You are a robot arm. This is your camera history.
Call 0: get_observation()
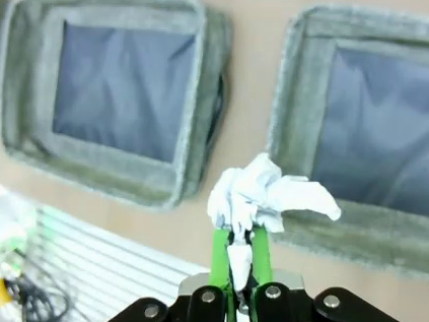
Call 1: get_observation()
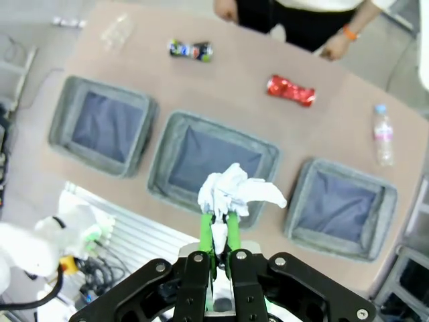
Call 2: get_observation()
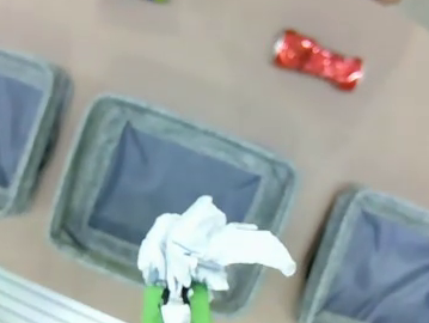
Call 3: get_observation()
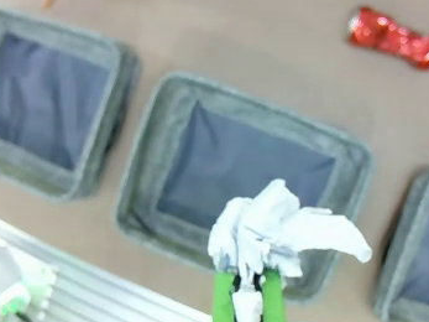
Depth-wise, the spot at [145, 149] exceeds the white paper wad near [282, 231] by 46.0 centimeters.
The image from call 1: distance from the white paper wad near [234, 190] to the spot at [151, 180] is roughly 48.7 centimeters
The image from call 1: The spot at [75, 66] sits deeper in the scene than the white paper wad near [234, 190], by 52.1 centimeters.
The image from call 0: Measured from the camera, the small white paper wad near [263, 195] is 14.1 centimeters away.
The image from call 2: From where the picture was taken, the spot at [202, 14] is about 61.8 centimeters away.
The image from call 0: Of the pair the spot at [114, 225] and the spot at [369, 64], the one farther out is the spot at [114, 225].
